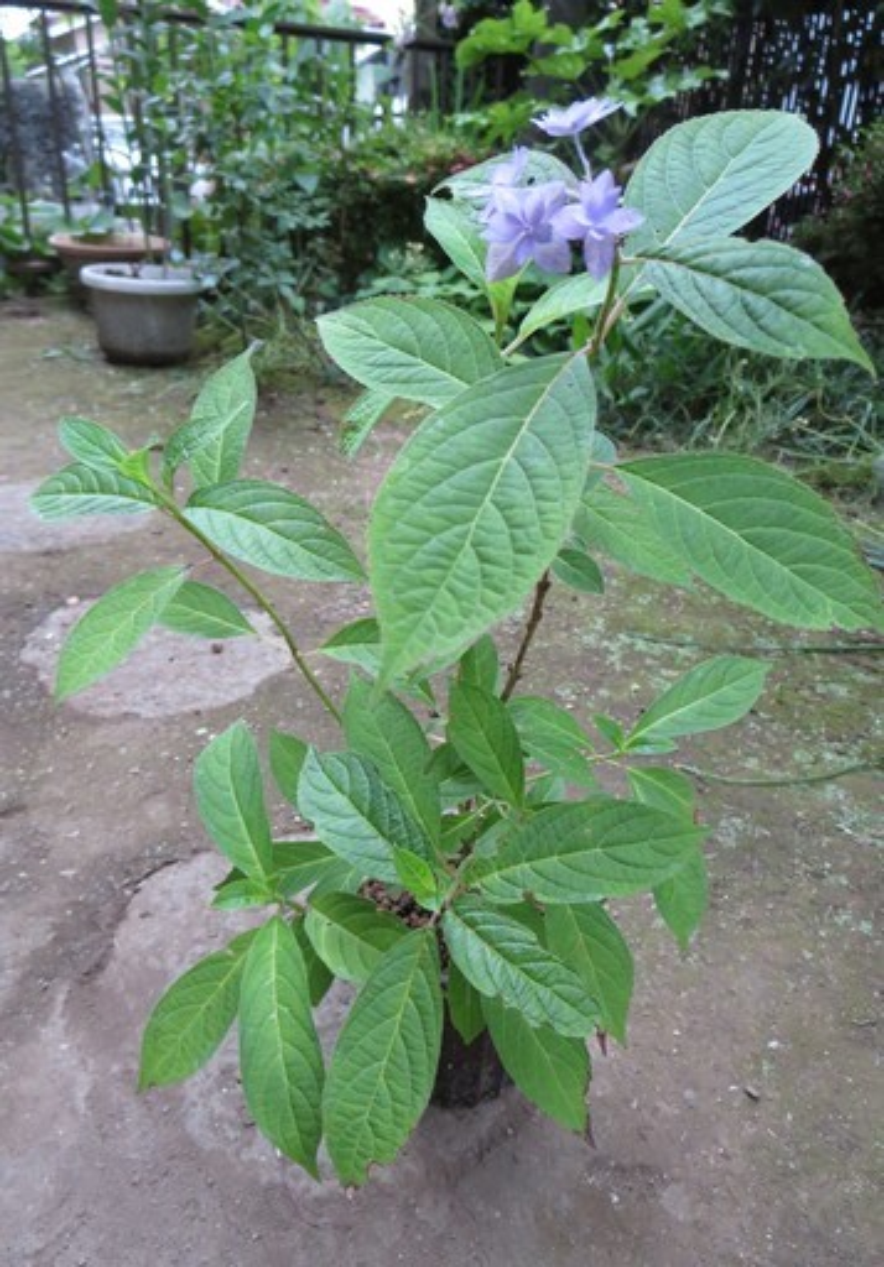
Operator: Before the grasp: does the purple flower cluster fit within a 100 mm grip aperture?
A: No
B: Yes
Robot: B
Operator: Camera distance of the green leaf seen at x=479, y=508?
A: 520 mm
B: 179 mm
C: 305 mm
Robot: A
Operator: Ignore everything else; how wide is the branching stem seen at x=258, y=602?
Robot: 5 mm.
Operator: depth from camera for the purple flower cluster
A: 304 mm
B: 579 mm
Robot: B
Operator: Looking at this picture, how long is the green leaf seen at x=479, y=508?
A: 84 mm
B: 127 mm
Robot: B
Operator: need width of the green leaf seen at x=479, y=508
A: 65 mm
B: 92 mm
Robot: A
